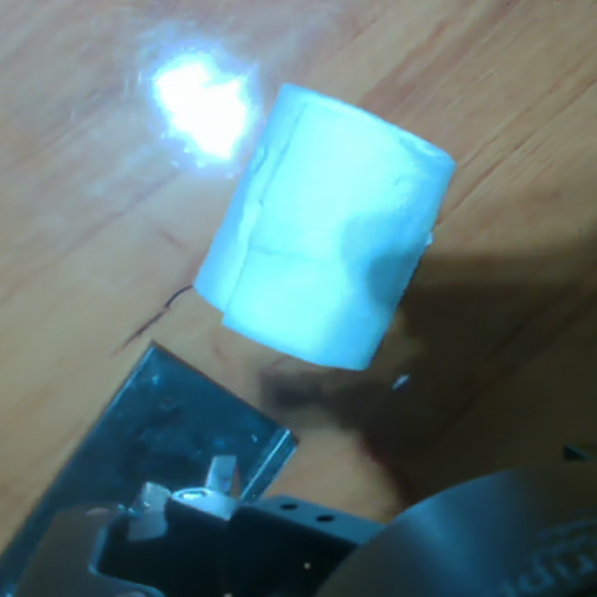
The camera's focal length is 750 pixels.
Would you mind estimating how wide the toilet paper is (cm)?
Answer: 8.9 centimeters
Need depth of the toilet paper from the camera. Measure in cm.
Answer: 32.2 centimeters
